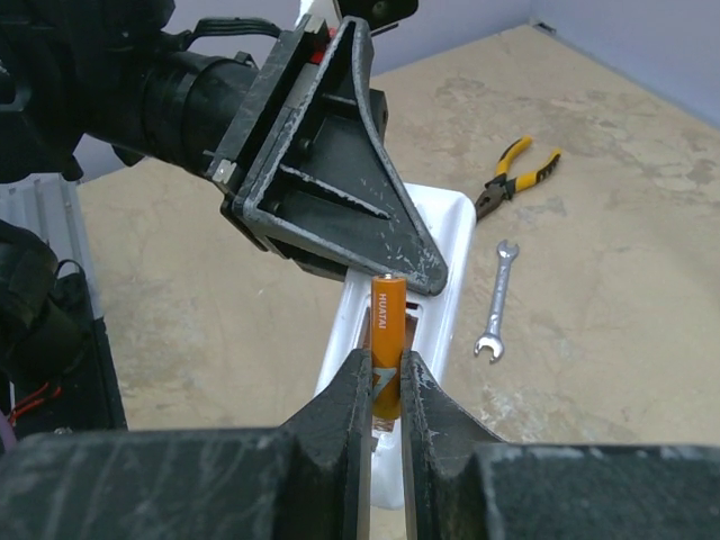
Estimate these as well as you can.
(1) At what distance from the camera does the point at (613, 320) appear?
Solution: 0.412 meters
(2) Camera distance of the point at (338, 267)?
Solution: 0.225 meters
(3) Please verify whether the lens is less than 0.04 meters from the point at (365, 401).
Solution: no
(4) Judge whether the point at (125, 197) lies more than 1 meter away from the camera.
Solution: no
